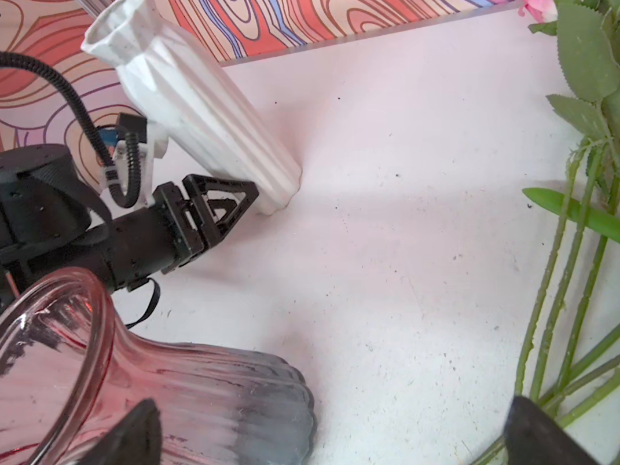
Imagine arms parked at each side of the frame. Which arm, left or right, would need to stretch more to reach the white ribbed vase?
right

Is the horizontal gap from the white ribbed vase to the right edge bigger than half the image width?
yes

